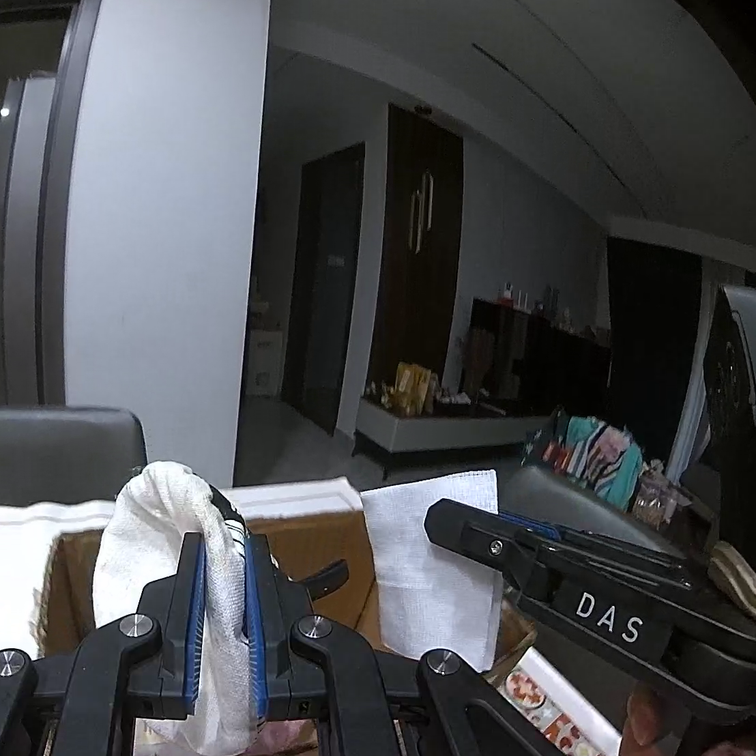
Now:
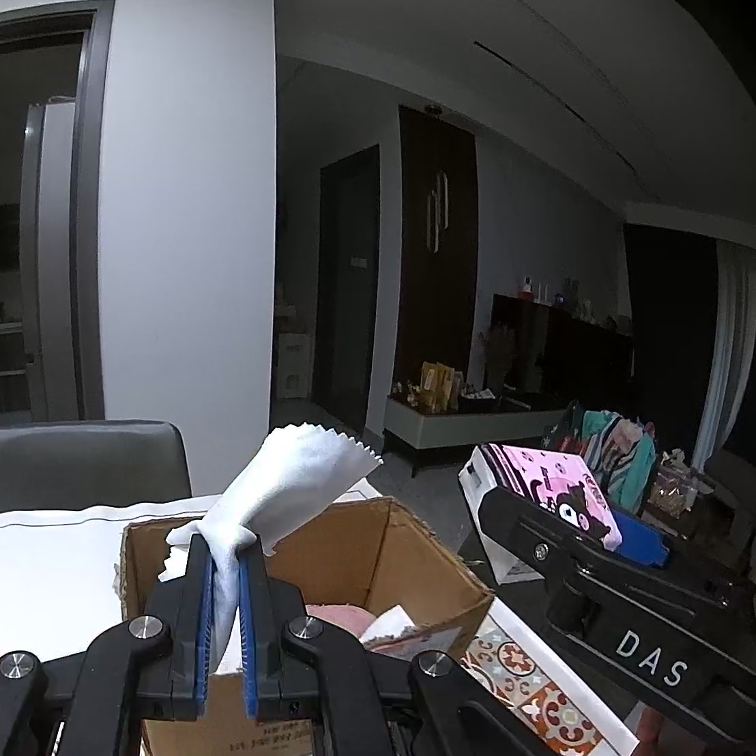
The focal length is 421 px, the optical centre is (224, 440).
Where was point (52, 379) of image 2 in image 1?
[13, 365]
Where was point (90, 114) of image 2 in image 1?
[69, 93]
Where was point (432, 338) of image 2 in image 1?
[408, 339]
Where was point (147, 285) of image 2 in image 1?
[116, 268]
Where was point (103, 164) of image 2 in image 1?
[79, 139]
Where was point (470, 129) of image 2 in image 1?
[459, 132]
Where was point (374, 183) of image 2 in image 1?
[357, 180]
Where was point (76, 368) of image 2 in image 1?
[37, 354]
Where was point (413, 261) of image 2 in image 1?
[393, 261]
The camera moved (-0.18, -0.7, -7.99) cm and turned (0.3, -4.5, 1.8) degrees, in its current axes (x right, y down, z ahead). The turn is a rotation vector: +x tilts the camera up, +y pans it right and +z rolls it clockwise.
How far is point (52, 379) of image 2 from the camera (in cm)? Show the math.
Same point in image 1: (13, 365)
Lens distortion: too large to triangulate
Depth by eye ~ 149.3 cm
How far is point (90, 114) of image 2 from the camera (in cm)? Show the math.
Same point in image 1: (69, 93)
Lens distortion: too large to triangulate
Depth by eye ~ 102.3 cm
